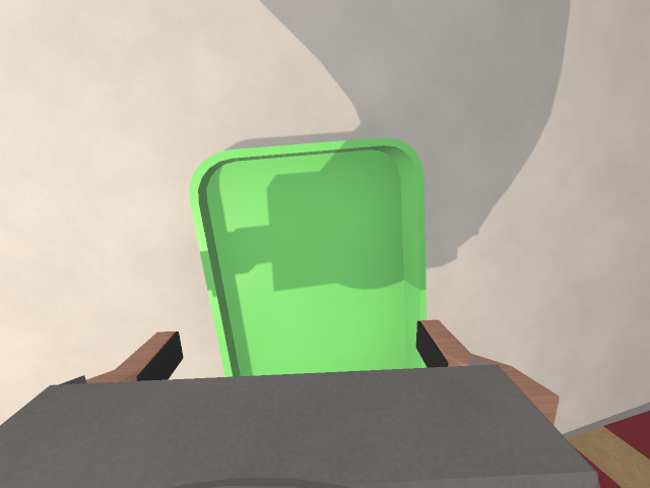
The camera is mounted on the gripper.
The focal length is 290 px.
As the crow flies, point (328, 268) to the tray seen at (314, 255) is 0.014 m.
As the crow flies, point (186, 165) to point (210, 162) is 0.031 m.
As the crow flies, point (388, 102) to point (98, 150) is 0.168 m.
